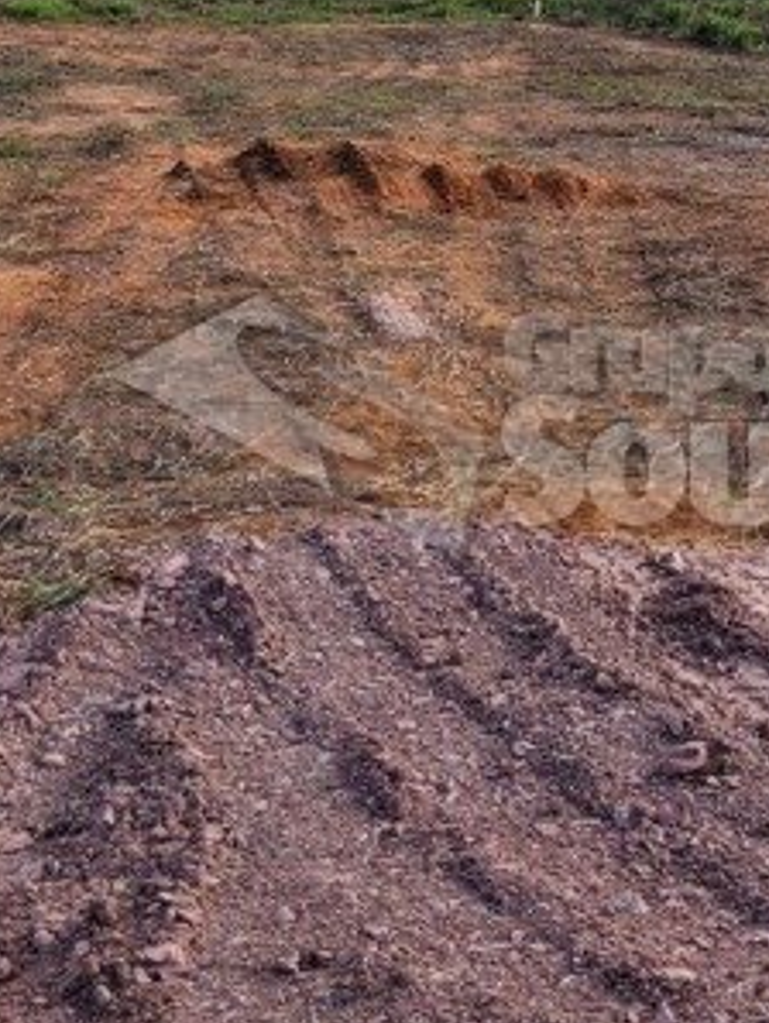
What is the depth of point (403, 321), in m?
6.162
